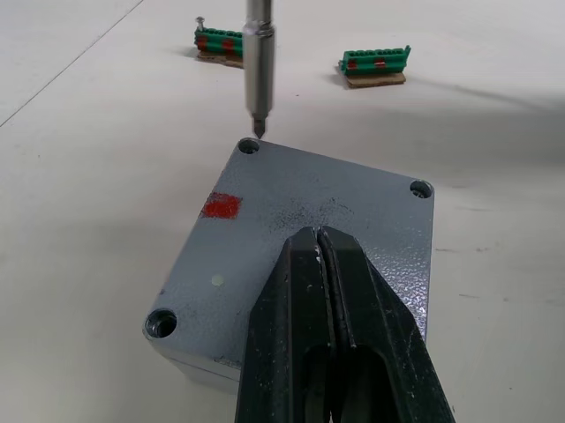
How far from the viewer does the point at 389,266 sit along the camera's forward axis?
0.319 ft

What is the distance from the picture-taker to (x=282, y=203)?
0.352 feet

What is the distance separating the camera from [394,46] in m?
0.268

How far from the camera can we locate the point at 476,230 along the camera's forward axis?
0.169m

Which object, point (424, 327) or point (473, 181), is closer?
point (424, 327)

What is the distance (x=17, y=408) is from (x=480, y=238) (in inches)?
7.87

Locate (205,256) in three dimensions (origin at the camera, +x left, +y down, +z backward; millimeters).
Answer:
(22, 13, -99)

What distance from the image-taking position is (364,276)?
7.5 centimetres

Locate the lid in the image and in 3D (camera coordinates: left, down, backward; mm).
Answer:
[291, 189], at (-3, -7, -111)

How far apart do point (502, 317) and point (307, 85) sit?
174 millimetres

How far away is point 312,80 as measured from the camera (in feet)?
0.773

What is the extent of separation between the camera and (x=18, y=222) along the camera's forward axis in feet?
0.523

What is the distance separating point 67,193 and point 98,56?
0.399ft

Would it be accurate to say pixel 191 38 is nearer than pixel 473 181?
No

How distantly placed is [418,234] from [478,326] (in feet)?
0.218

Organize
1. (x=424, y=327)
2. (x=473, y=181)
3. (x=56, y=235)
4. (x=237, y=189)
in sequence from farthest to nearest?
(x=473, y=181) > (x=56, y=235) > (x=237, y=189) > (x=424, y=327)

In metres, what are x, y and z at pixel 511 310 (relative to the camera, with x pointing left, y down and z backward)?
(-0.098, 0.043, -0.146)

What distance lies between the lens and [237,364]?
81mm
